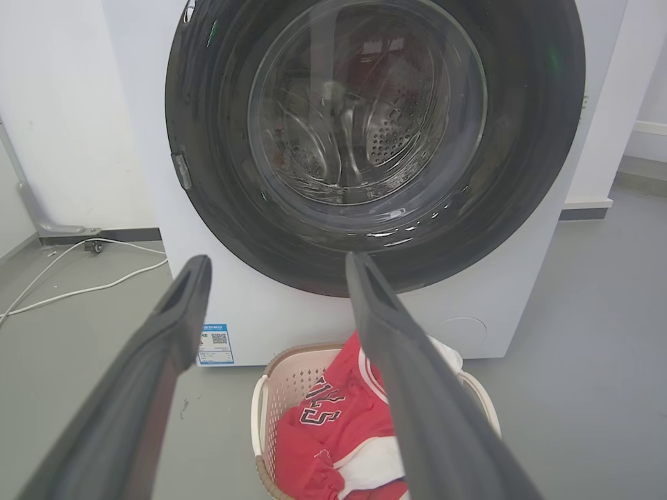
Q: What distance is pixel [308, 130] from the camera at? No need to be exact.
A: 0.47 metres
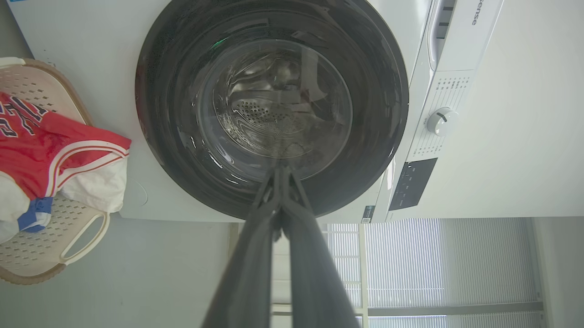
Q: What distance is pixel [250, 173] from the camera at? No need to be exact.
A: 0.53 metres
